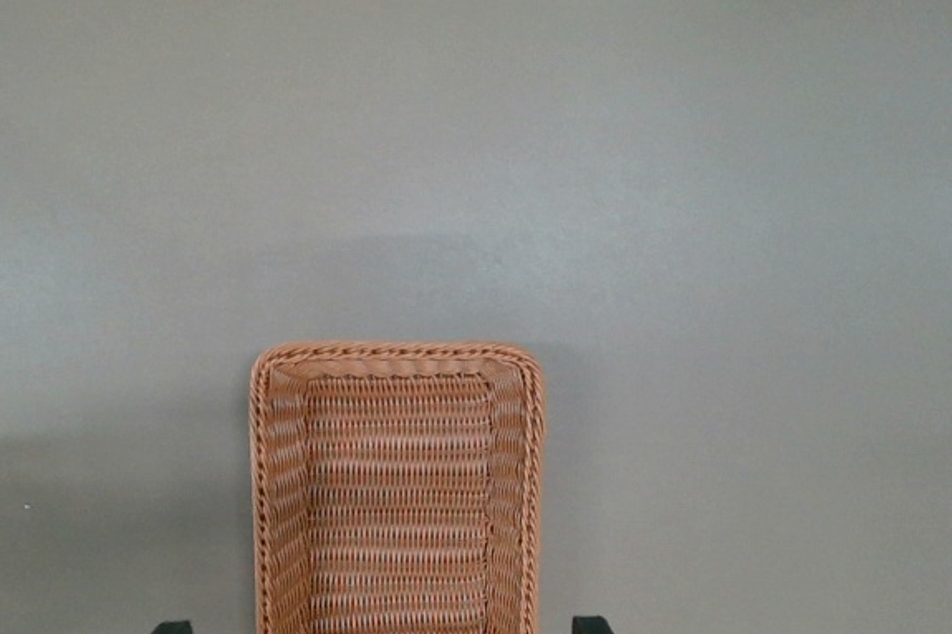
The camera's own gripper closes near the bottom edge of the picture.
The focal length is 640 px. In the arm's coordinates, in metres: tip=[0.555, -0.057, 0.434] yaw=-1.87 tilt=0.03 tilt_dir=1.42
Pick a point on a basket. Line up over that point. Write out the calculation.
Basket: at (398, 451)
Where the gripper would land: (422, 406)
Gap right in the picture: about -0.022 m
Gap up in the picture: about -0.043 m
Picture right, in the arm's axes = (cos(yaw), sin(yaw)) = (cos(-1.87), sin(-1.87)) = (-0.295, -0.956)
Picture up, in the arm's axes = (-sin(yaw), cos(yaw)) = (0.956, -0.295)
Move = gap right * picture right + gap up * picture up = -0.022 * (-0.295, -0.956) + (-0.043) * (0.956, -0.295) = (-0.035, 0.034) m
New position = tip + move = (0.555, -0.057) + (-0.035, 0.034) = (0.520, -0.023) m
Distance to move = sqrt((-0.035)^2 + 0.034^2) = 0.049 m
Lined up already (within 0.02 m)? 0.049 >= 0.02, so no
